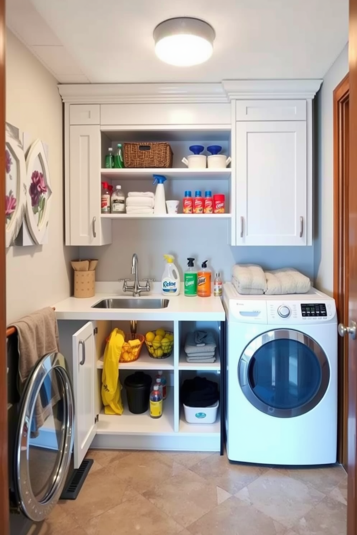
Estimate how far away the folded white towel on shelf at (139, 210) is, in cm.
251.2
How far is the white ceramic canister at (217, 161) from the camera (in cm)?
247.3
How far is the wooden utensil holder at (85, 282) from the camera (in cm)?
261.1
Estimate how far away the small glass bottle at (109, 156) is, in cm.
254.9
